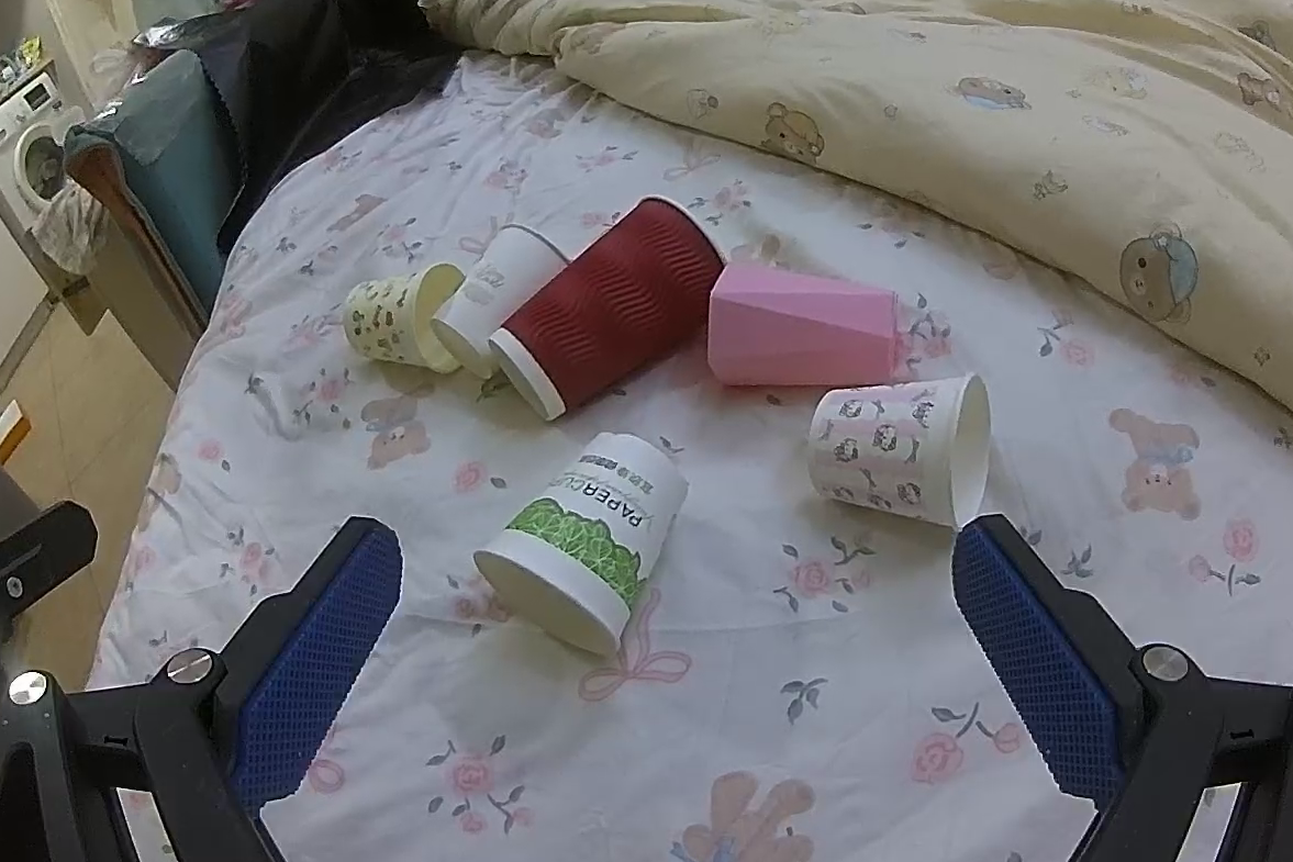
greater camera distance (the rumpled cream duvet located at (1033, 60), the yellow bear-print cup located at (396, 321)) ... rumpled cream duvet
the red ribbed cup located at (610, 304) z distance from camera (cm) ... 37
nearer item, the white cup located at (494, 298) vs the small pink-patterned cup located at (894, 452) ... small pink-patterned cup
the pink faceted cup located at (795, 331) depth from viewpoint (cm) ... 34
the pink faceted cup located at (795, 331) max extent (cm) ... 10
